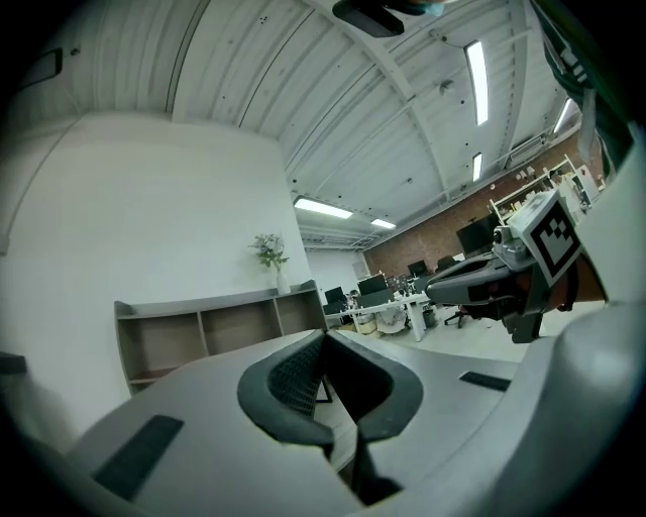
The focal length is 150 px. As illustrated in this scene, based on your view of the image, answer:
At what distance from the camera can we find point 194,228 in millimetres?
673

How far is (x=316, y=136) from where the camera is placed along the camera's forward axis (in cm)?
163.5

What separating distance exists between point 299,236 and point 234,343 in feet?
2.702

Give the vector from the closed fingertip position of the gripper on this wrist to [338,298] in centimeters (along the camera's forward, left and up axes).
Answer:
(373.2, -35.6, -99.9)

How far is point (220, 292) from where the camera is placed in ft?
2.182

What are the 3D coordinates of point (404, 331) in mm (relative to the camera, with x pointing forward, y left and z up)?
(3033, -1803, -1680)

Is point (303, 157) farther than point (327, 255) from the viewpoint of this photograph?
No

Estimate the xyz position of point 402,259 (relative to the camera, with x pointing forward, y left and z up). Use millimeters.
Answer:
(5111, -2773, -51)

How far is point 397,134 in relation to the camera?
5.958ft

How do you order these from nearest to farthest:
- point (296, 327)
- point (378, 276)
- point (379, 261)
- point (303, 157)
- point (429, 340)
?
point (296, 327), point (303, 157), point (429, 340), point (378, 276), point (379, 261)

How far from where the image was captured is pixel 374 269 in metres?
5.397

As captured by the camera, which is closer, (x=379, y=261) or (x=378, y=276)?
(x=378, y=276)

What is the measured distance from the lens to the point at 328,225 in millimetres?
4061

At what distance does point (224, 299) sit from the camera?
661 mm

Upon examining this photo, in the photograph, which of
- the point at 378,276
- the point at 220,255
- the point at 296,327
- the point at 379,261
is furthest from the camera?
the point at 379,261

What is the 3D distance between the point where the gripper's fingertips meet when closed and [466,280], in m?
0.152

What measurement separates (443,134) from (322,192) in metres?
2.479

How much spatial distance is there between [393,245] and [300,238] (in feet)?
16.339

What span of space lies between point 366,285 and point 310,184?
90.71 inches

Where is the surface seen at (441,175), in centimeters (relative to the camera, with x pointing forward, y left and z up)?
(272.8, -266.4, 187.9)

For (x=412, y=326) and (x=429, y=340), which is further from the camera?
(x=412, y=326)

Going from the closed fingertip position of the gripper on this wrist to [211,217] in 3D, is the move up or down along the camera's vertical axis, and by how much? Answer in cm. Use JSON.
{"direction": "up", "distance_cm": 28.7}

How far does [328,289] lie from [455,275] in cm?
418.7

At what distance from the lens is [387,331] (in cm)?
314.3

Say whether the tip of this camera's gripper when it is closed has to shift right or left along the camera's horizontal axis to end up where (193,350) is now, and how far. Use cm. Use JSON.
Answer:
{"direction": "left", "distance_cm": 57.8}

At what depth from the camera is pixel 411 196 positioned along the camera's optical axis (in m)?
3.715

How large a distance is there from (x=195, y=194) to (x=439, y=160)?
3619mm
